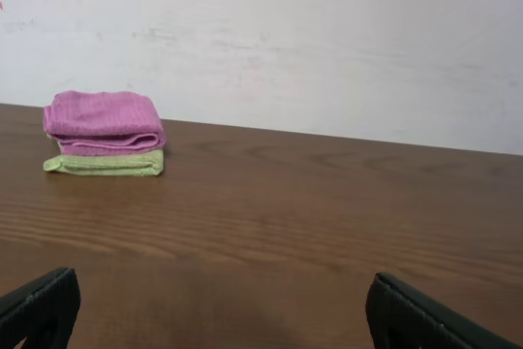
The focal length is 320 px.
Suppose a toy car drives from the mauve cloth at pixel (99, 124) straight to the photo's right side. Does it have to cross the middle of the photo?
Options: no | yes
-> yes
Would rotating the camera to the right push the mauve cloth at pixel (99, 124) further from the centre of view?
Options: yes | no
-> yes
